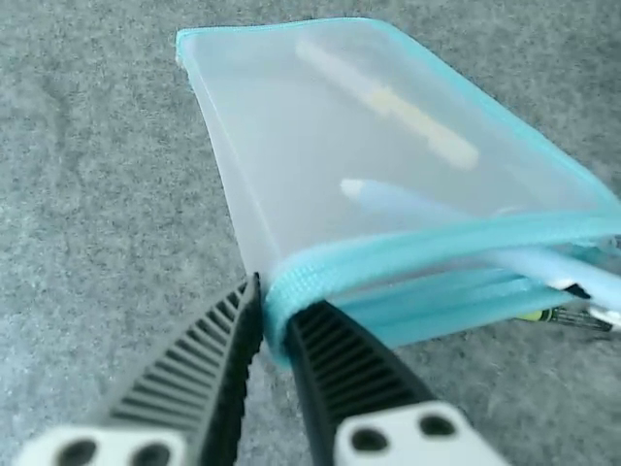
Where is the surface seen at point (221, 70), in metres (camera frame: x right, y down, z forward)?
(-0.048, -0.090, 0.240)

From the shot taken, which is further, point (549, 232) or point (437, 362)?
point (437, 362)

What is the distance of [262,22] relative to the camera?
26.8 centimetres

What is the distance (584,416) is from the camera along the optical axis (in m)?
0.23

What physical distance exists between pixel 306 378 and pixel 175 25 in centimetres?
24.7

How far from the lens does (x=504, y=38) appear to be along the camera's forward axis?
0.26 meters

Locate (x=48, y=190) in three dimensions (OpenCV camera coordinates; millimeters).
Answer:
(-147, -26, 247)

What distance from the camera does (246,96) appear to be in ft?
0.75

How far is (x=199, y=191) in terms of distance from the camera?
24.8cm

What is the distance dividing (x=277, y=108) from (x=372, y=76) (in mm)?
59

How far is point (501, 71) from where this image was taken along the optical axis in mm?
260

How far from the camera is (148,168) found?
250mm

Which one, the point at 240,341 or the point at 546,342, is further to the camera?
the point at 546,342

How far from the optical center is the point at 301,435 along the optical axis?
0.742 ft

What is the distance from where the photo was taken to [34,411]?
0.748ft

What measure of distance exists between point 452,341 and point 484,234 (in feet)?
0.40

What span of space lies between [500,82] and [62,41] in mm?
261

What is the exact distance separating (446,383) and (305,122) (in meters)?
0.15

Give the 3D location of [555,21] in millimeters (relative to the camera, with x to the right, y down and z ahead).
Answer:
(148, -129, 265)

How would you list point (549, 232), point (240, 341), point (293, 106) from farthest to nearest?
point (293, 106), point (549, 232), point (240, 341)

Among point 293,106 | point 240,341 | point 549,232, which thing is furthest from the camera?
point 293,106

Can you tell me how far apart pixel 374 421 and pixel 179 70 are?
0.24 m

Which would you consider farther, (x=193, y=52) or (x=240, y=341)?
(x=193, y=52)
